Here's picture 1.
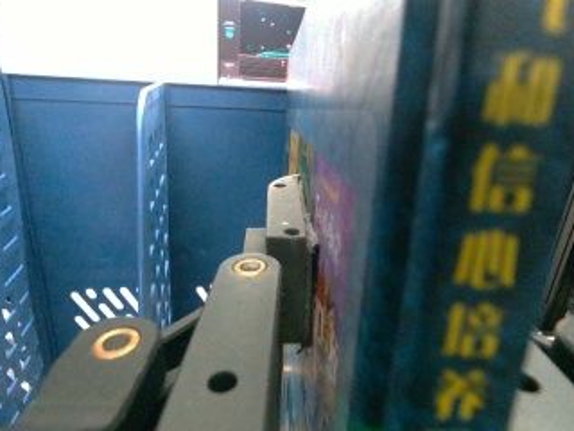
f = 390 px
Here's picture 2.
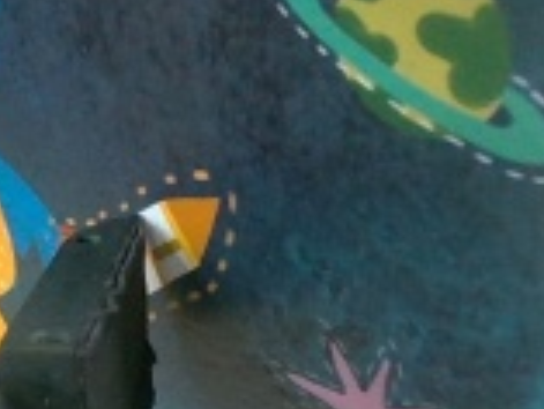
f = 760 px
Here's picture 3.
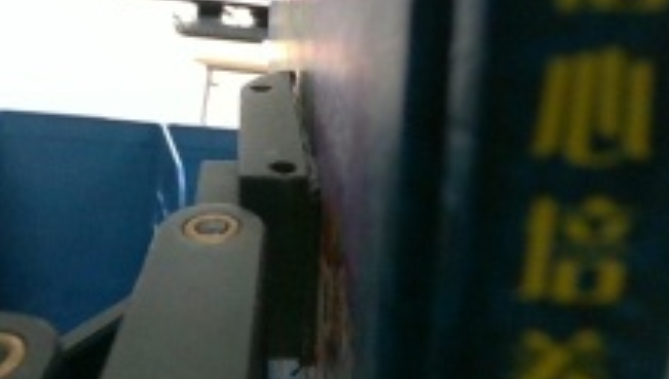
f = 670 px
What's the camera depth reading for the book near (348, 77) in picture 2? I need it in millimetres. 68 millimetres
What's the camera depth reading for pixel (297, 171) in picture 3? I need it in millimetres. 93 millimetres
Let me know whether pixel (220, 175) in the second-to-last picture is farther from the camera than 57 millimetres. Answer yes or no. yes
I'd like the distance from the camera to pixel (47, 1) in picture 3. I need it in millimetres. 1545 millimetres
